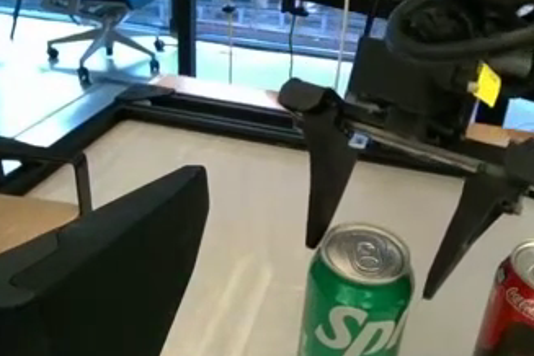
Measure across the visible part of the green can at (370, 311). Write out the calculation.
Physical size: about 5.9 cm
Edge pixels: (306, 303), (406, 316)
Size in the image = sqrt((406 - 306)^2 + (316 - 303)^2) = 101 px
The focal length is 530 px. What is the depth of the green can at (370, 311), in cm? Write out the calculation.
Distance from the camera = focal length * physical size / size in the image = 530 * 5.9 / 101 = 31.0 cm
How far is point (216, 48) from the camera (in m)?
3.18
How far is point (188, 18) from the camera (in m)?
2.21
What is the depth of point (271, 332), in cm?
40.4
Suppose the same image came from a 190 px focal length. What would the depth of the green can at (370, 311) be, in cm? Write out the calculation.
Distance from the camera = focal length * physical size / size in the image = 190 * 5.9 / 101 = 11.1 cm
